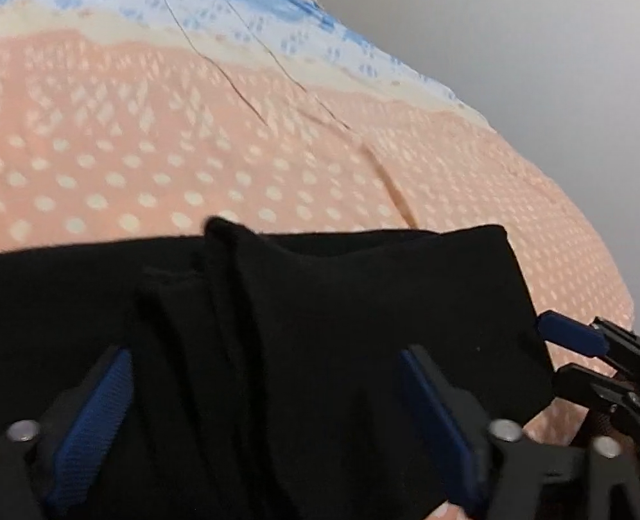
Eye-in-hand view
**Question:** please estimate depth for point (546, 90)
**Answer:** 111.6 cm or so.

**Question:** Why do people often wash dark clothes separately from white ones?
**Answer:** So the dye doesn't stain the whites

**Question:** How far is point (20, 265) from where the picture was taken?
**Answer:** It's roughly 9.5 cm from the lens.

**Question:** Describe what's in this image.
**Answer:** Gripper fingers with blue pads are positioned around a folded black cloth on a peach, white-dotted fabric, with a plain pale grey wall behind.

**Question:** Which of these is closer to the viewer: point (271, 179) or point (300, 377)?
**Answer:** Point (300, 377) is in front.

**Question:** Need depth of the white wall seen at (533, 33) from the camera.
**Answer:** Roughly 109.1 cm.

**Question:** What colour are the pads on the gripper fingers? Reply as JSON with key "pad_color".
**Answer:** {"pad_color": "blue"}

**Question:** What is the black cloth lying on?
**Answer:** The black cloth is lying on a polka-dot patterned fabric that looks like bedding.

